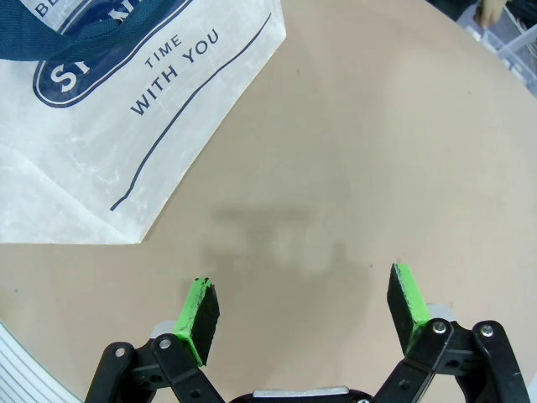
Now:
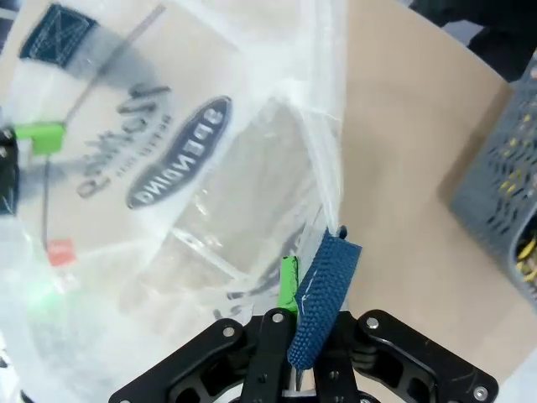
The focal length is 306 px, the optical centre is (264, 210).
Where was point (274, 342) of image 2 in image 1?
on the gripper
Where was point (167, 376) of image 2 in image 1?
on the gripper
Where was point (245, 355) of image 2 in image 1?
on the gripper
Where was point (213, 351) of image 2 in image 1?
on the gripper
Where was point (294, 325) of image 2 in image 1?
on the gripper
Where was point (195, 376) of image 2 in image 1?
on the gripper
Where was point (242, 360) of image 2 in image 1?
on the gripper
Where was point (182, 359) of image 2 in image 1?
on the gripper
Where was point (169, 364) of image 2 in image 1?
on the gripper
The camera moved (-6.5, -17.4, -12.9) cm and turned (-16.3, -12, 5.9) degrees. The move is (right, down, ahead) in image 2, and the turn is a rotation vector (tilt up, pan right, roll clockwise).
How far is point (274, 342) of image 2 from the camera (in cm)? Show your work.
Match in image 1: it moves with the camera, so can't triangulate
Depth by eye: about 8.8 cm
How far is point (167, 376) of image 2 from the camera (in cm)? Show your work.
Match in image 1: it moves with the camera, so can't triangulate
Depth by eye: about 7.6 cm
